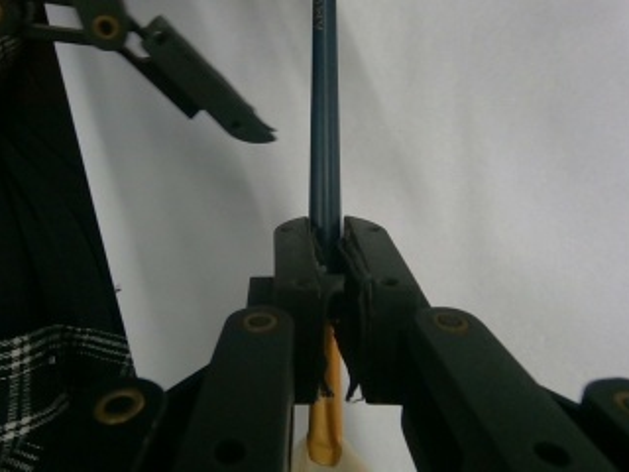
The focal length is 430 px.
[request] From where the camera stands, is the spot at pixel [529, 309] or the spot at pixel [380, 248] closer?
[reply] the spot at pixel [380, 248]
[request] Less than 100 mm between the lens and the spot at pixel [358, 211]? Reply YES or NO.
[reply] NO
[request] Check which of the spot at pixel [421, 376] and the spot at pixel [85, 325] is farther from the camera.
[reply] the spot at pixel [85, 325]
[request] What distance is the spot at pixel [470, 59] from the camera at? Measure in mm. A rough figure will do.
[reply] about 193 mm
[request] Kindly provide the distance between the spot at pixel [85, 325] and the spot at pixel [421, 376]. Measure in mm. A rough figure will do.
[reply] about 221 mm
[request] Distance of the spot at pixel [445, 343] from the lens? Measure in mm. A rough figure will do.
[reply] about 68 mm
